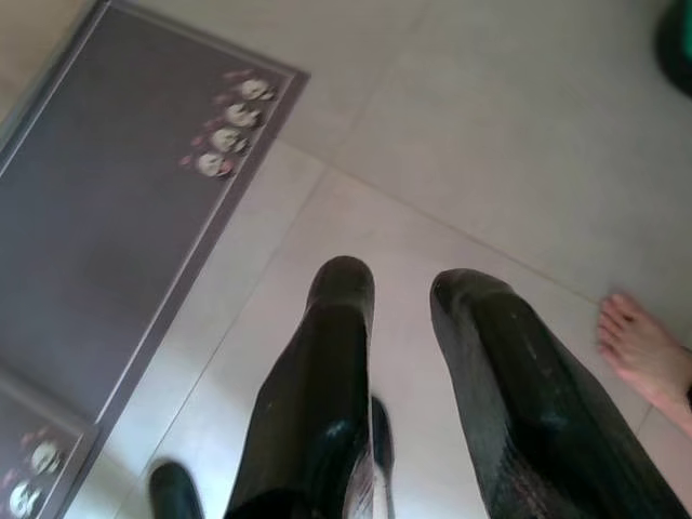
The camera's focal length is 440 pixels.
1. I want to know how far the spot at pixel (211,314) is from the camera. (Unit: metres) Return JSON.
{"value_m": 0.683}
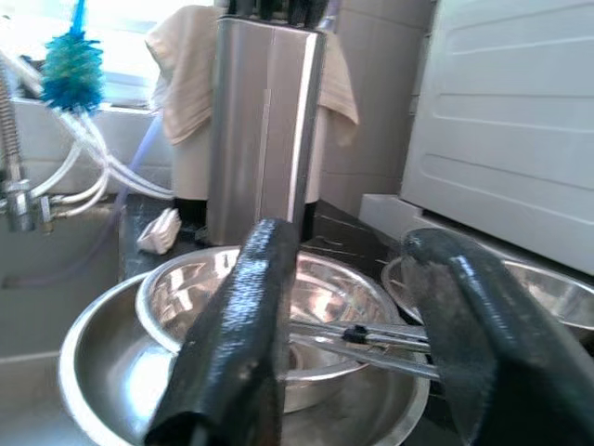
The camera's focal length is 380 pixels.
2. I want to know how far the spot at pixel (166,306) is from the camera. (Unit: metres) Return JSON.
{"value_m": 0.216}
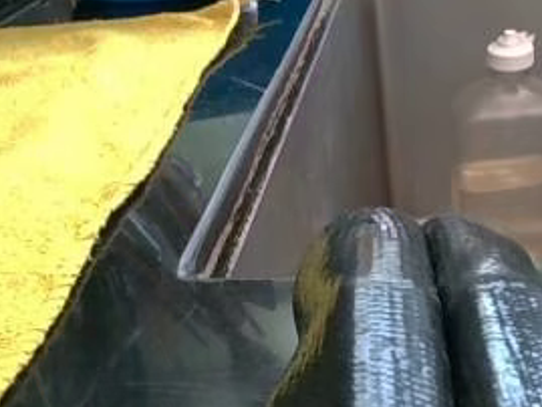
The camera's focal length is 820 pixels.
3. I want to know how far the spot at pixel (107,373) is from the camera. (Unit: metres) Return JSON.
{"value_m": 0.153}
